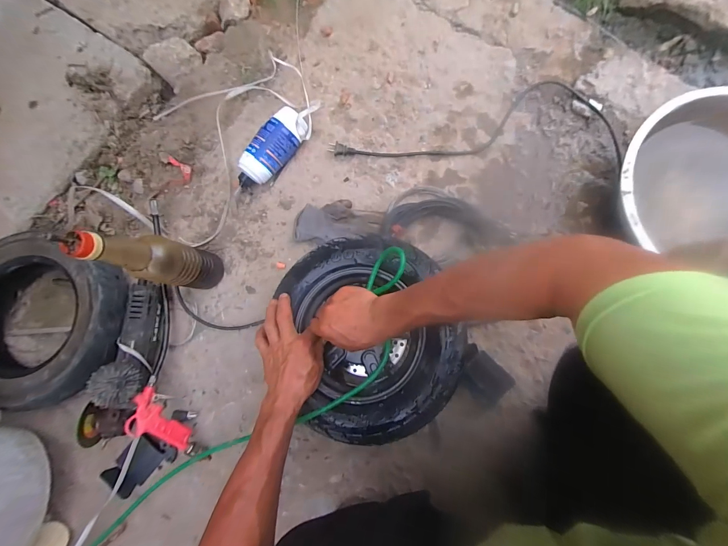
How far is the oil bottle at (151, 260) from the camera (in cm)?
51.3
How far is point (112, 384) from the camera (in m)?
0.53
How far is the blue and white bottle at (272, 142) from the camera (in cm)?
65.2
